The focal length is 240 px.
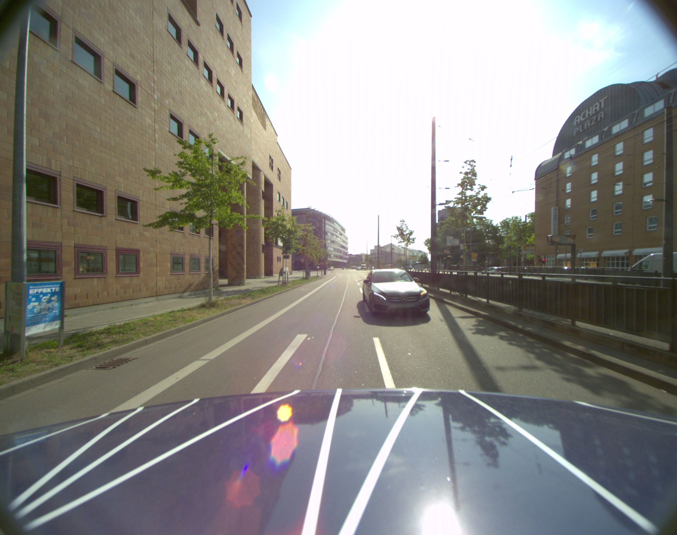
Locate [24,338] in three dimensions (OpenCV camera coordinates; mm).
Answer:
(-5212, 1125, 3928)

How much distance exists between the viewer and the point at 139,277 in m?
9.21

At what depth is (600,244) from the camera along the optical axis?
116 feet

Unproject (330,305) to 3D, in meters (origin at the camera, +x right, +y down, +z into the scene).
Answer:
(-0.41, 1.56, 10.41)

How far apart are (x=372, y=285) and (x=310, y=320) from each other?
2.64m

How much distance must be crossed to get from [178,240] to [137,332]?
21.1 feet

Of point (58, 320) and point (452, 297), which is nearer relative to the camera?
point (58, 320)

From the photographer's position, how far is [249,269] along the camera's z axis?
27.1 meters

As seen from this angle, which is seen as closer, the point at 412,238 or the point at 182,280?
the point at 182,280

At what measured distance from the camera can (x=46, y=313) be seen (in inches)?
168

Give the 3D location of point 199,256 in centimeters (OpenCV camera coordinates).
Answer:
(-748, -73, 1267)

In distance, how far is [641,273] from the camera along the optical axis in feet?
45.2

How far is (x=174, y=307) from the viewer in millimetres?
9316

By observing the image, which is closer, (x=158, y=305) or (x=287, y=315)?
(x=287, y=315)

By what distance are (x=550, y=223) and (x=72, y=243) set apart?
201ft

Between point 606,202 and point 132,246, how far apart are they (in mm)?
53924

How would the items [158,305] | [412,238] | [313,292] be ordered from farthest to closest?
[412,238], [313,292], [158,305]

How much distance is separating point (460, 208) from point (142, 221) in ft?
43.2

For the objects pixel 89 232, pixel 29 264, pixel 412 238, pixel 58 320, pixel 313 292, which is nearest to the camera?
pixel 58 320

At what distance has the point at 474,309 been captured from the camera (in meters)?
7.82

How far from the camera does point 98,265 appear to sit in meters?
7.88

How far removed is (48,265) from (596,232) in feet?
183

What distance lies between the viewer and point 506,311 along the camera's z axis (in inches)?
264
